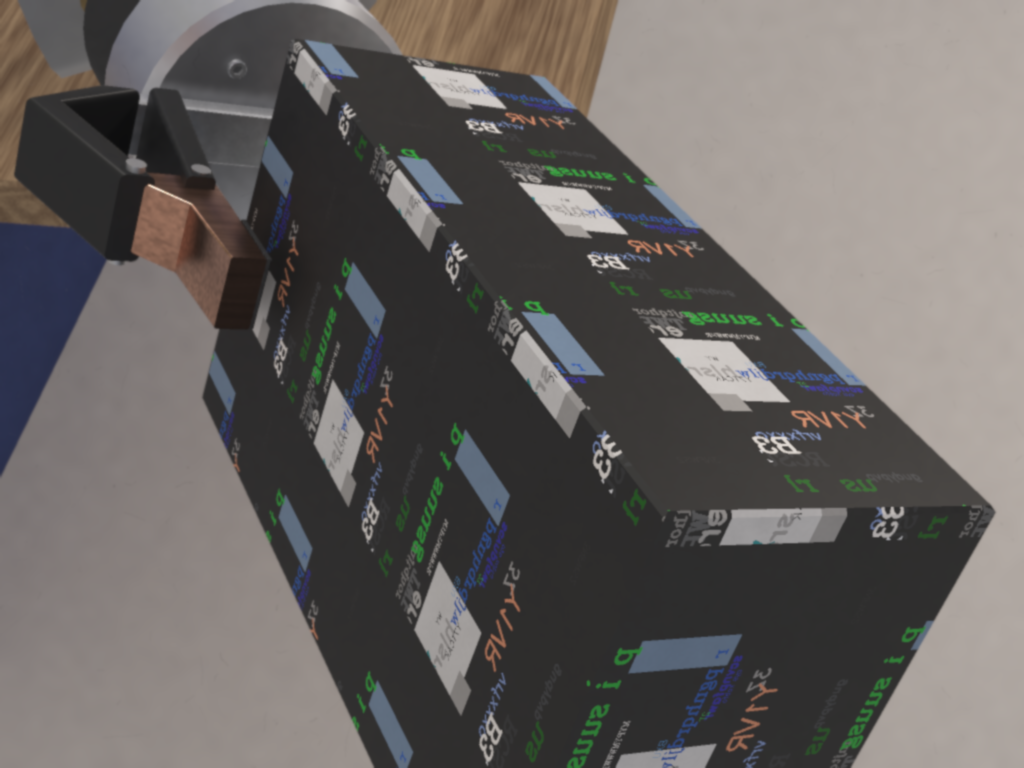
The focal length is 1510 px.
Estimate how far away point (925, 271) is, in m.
1.538
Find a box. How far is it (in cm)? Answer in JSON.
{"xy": [560, 446], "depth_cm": 23.0}
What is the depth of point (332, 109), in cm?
30.9
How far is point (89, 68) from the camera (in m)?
0.518
